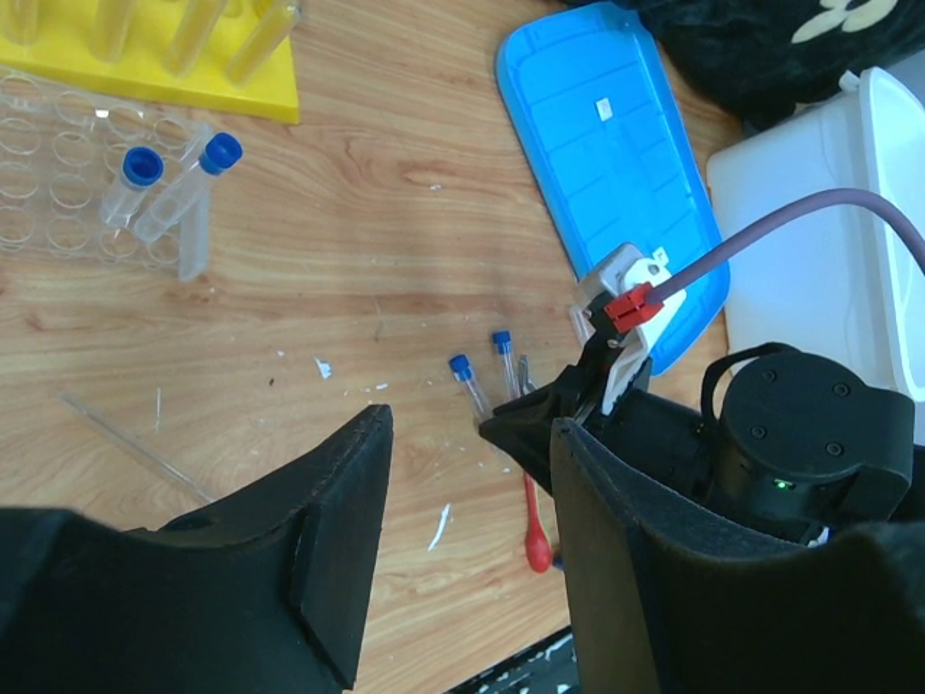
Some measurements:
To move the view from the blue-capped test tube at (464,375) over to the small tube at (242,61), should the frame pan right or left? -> Left.
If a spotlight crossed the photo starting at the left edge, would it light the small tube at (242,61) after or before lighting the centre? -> Before.
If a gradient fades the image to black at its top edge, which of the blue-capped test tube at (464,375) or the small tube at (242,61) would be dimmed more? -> The small tube.
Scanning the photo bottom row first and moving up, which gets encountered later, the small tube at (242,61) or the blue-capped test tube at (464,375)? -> The small tube.
